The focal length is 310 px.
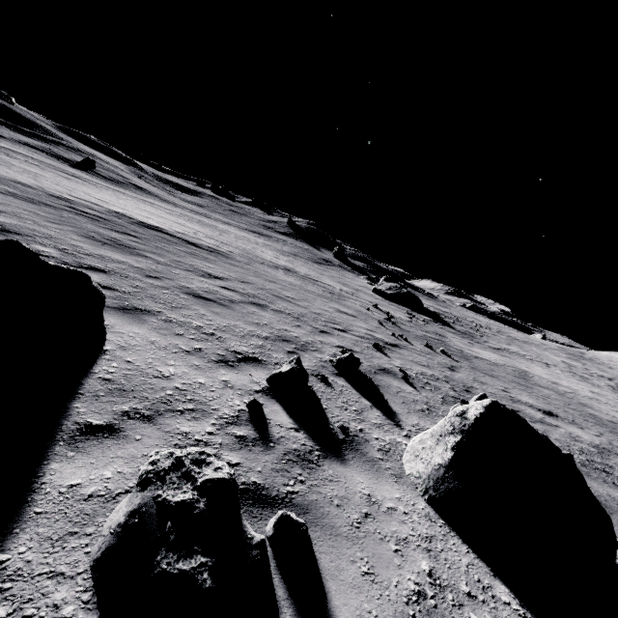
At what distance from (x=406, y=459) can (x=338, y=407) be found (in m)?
1.22

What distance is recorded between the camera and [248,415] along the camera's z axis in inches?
146

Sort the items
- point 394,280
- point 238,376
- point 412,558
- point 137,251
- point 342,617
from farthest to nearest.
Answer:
point 394,280
point 137,251
point 238,376
point 412,558
point 342,617

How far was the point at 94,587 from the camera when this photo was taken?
64.4 inches

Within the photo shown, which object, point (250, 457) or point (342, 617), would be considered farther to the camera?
point (250, 457)

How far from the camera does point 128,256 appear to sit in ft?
28.5

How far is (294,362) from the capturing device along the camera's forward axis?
491 centimetres

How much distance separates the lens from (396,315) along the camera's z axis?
21016 mm

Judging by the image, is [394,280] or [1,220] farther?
[394,280]

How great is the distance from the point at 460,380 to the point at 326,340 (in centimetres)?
484

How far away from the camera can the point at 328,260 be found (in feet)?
193

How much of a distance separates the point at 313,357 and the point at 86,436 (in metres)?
4.59

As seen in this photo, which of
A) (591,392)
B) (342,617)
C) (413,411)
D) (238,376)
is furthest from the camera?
(591,392)

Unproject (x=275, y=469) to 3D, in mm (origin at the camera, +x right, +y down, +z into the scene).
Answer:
(-326, 1573, 3023)

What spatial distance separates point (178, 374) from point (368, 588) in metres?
2.97

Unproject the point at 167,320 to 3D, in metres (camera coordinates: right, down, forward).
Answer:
(-2.52, 0.20, 5.51)

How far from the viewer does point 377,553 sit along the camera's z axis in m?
2.56

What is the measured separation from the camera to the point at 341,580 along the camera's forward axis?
2221 mm

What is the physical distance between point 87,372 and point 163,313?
254cm

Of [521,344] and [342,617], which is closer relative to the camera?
[342,617]

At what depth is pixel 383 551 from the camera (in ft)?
8.55

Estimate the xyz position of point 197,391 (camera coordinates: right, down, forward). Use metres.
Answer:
(-1.36, 1.01, 3.77)

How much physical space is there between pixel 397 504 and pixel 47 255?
7566 mm
